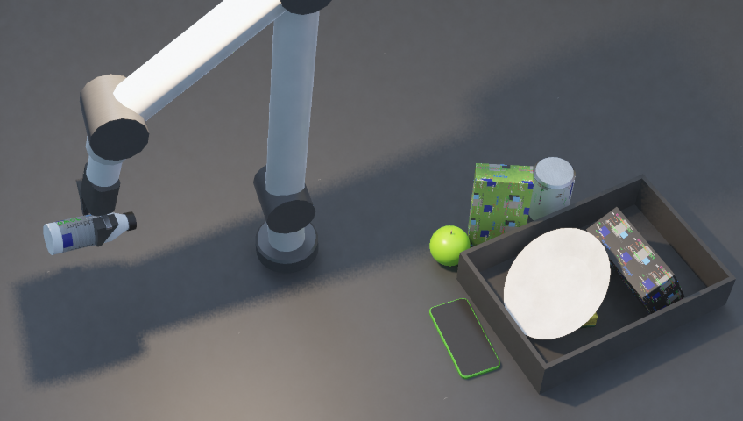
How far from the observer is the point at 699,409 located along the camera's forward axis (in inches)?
77.92

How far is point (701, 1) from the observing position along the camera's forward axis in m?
2.60

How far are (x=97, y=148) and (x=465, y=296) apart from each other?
70.5cm

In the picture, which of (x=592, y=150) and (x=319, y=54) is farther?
(x=319, y=54)

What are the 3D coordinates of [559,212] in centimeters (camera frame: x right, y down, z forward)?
(32.5, 0.4, 213.6)

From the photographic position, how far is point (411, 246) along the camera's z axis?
217.9 centimetres

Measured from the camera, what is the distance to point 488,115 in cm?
238.5

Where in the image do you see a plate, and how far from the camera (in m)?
(557, 282), 2.075 m

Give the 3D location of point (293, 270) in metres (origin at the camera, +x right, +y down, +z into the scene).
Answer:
(-0.134, 0.104, 2.130)

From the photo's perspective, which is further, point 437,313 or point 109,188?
point 437,313

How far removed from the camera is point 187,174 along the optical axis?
2.28m

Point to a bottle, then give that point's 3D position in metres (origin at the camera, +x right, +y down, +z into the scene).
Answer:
[81, 231], at (-0.455, 0.034, 1.941)

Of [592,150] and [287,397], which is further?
[592,150]

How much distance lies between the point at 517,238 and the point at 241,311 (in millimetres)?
488

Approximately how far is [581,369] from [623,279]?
188mm

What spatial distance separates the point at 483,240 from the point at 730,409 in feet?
1.64

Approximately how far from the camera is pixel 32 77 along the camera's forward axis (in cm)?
243.1

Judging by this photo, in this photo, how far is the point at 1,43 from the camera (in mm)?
2492

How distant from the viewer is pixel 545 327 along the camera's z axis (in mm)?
2040
